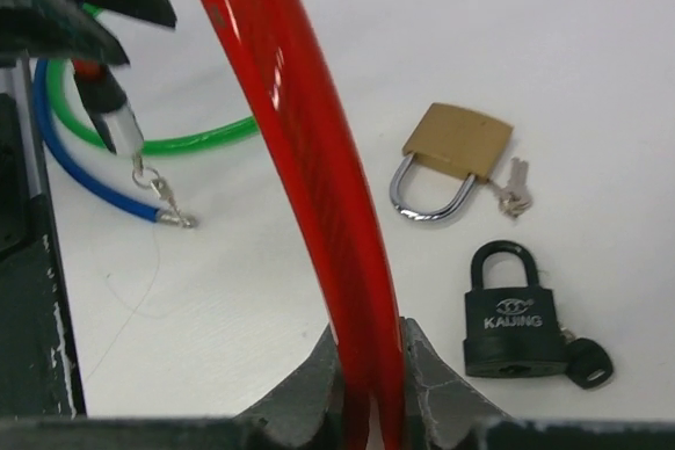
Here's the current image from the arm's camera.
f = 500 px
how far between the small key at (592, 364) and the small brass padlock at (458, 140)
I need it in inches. Roughly 7.1 in in a straight line.
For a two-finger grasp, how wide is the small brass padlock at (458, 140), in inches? Looks like 2.5 in.
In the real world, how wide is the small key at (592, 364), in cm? Roughly 2.4 cm.
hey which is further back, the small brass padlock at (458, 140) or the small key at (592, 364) The farther one is the small brass padlock.
